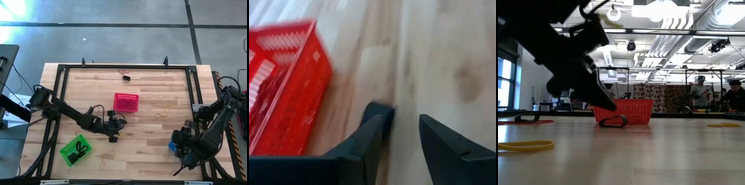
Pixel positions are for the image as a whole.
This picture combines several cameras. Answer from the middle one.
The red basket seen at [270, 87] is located 0.181 m from the end effector's fingertips.
